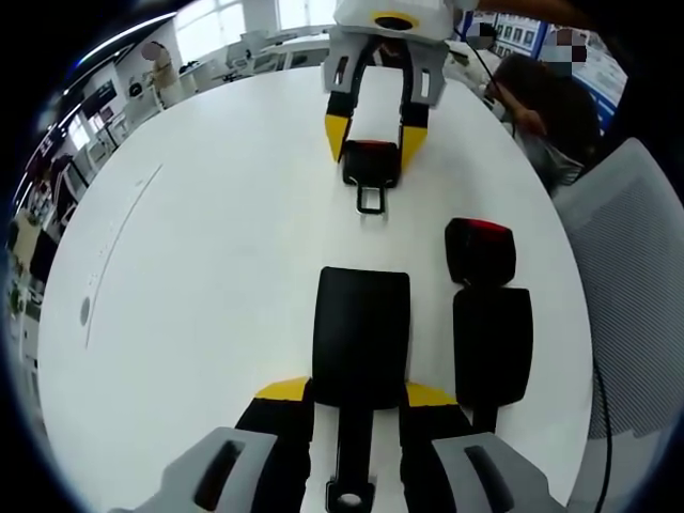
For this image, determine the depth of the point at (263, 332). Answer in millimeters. About 138 mm
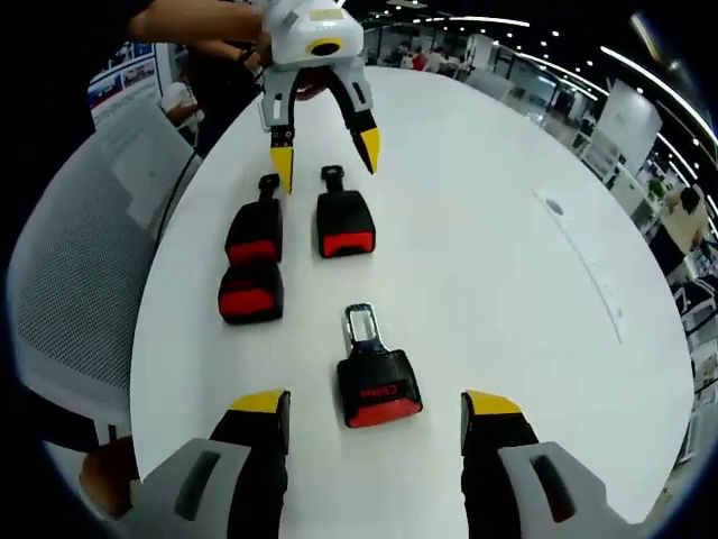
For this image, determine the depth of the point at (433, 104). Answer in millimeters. About 539 mm
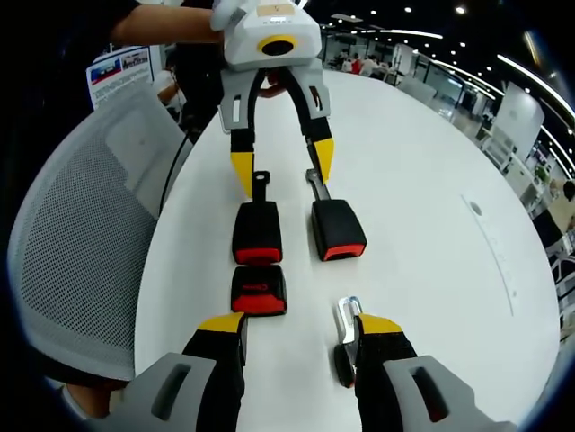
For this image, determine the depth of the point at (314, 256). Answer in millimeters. About 214 mm
